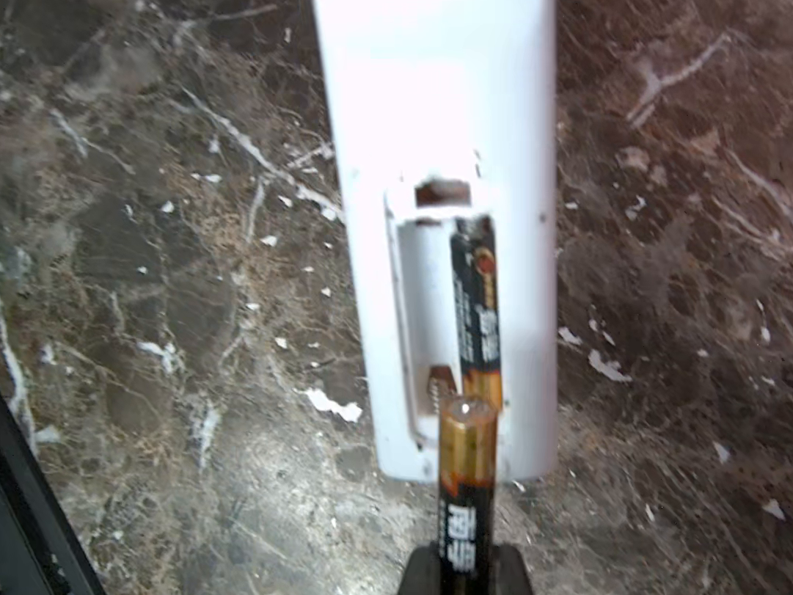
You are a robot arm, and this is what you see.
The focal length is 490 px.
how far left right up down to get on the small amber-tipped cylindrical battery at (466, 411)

2 mm to the right, 31 mm up

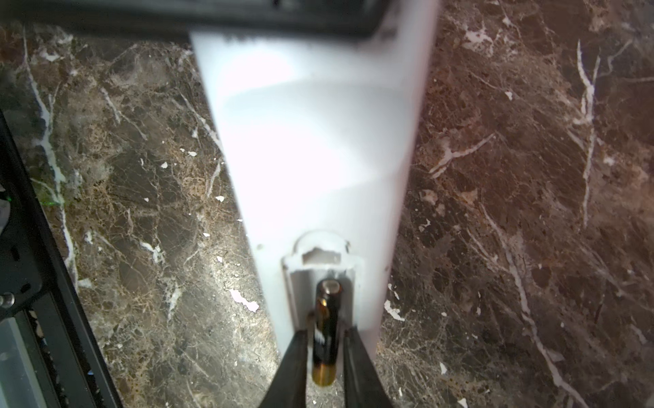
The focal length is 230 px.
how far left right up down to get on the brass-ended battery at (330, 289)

3 mm to the right, 30 mm up

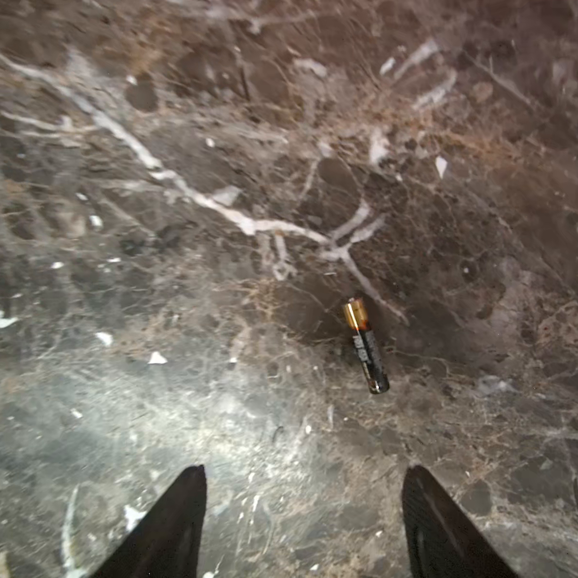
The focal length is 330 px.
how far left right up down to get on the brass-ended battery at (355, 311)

28 mm to the right, 12 mm up

